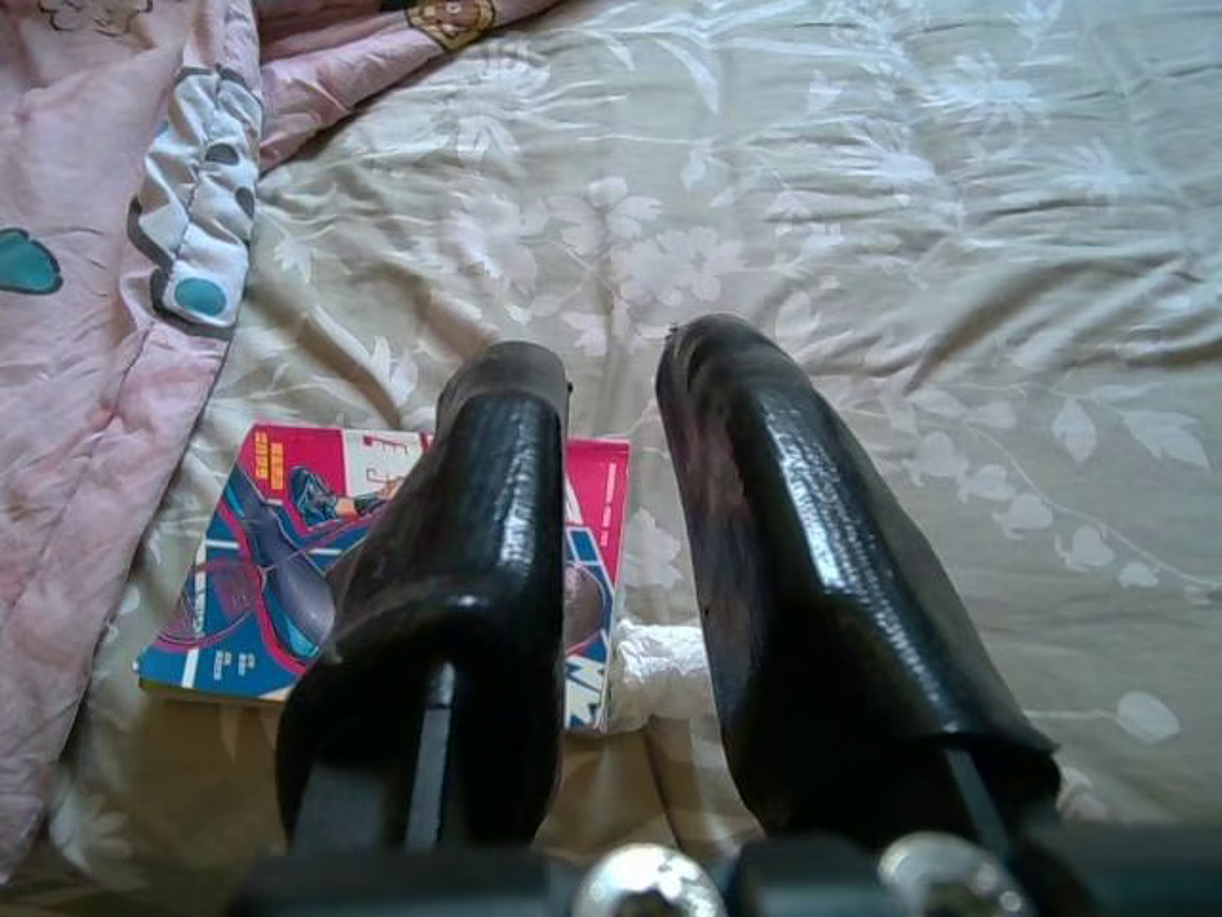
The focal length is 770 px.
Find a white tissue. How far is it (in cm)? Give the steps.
Position in the image: (659, 663)
Edge pixels: (659, 715), (663, 626)
Size in pixels = sqrt((663 - 659)**2 + (715 - 626)**2) = 89 px
Real size ~ 3.8 cm
Depth = focal length * real size / size in pixels = 770 * 3.8 / 89 = 32.9 cm
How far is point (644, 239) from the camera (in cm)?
49.5
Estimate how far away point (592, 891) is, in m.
0.055
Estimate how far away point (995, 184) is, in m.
0.504
